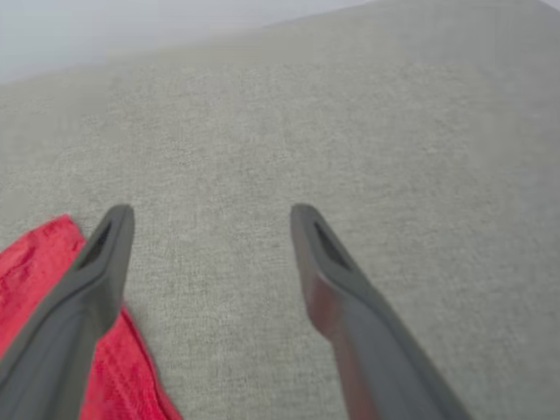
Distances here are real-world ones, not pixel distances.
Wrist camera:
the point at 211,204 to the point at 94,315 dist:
17 centimeters
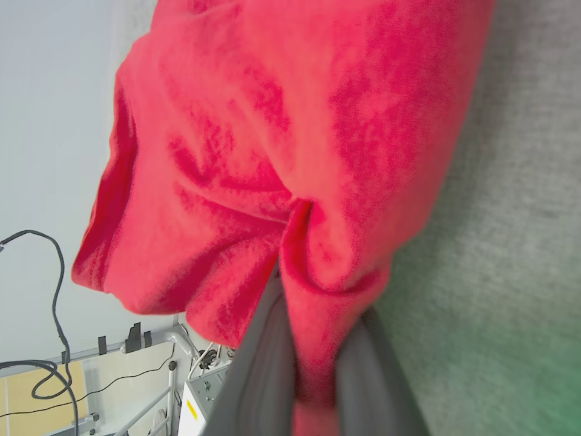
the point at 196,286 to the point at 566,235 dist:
12 centimeters
